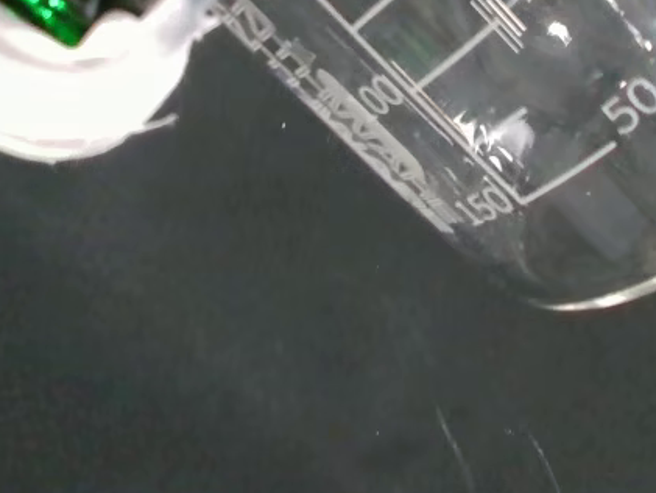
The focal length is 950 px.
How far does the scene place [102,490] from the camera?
0.23m

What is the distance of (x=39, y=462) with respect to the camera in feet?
0.75

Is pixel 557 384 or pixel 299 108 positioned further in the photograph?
pixel 557 384

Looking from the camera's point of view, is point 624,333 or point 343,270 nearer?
point 343,270

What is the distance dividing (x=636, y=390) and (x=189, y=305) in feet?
0.56

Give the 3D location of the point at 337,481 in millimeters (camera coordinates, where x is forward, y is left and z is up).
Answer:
(268, -3, -66)

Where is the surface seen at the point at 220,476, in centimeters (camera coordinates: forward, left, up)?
(25.1, 2.8, -6.1)

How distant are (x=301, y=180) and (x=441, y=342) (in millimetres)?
68

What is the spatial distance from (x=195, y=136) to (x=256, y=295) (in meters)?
0.05

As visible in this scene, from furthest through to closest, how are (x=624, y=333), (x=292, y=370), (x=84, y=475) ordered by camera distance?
(x=624, y=333)
(x=292, y=370)
(x=84, y=475)

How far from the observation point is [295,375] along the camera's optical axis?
267 mm

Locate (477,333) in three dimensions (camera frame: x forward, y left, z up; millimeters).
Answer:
(303, -48, -28)

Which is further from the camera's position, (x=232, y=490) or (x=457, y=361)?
(x=457, y=361)

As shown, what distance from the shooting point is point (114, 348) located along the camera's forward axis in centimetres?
24.3

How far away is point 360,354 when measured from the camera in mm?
279

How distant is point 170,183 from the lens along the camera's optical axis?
10.16 inches

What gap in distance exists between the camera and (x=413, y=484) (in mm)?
281

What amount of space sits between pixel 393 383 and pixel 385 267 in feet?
0.11

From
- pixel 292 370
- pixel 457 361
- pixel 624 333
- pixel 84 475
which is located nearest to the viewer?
pixel 84 475

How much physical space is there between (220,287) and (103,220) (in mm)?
36

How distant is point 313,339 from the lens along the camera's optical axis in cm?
27.2

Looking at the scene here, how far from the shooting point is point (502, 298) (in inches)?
12.22

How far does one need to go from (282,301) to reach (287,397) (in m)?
0.03
